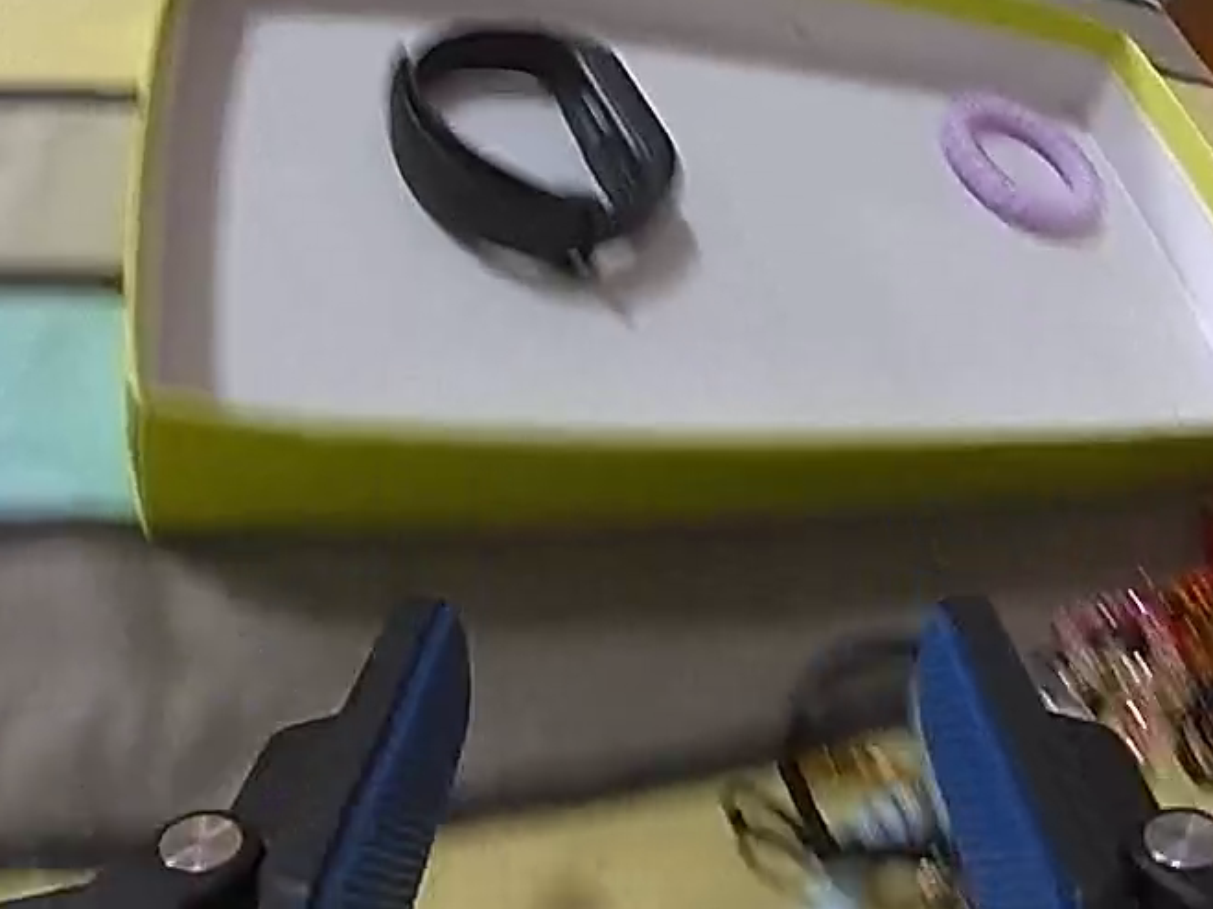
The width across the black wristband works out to 2.4 in.
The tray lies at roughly 9.7 in from the camera.
